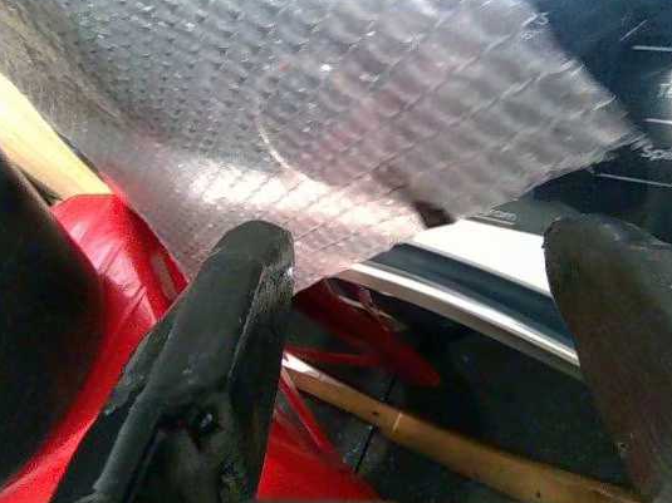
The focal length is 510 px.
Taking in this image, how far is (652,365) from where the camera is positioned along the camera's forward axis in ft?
0.221

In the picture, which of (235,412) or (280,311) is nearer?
(235,412)

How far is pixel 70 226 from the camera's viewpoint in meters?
0.410

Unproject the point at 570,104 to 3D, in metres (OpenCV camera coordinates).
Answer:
(0.045, -0.028, 0.096)

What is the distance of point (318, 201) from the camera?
0.180 metres

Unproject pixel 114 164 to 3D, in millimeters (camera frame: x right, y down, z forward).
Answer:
(-121, -47, 277)

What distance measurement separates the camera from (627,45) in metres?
0.122

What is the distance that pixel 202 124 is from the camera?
0.615ft

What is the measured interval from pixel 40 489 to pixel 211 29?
0.268m

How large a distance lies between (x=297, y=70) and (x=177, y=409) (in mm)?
102

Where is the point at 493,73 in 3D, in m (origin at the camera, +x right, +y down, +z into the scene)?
(0.032, -0.037, 0.102)

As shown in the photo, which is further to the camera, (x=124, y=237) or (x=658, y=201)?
(x=124, y=237)

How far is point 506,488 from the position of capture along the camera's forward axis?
72.0 centimetres

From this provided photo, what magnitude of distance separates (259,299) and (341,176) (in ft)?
0.305

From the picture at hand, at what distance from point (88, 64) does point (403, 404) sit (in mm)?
710

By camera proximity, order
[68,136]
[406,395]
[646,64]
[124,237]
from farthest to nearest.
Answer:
[406,395]
[124,237]
[68,136]
[646,64]

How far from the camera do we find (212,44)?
14.7 cm

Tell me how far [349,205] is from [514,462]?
2.159 feet

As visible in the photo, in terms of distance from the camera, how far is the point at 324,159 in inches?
6.18

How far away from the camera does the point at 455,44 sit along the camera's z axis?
0.102 meters

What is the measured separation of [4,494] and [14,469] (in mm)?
13

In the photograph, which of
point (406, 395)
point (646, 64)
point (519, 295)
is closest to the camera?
point (646, 64)

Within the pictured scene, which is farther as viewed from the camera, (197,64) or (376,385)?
(376,385)
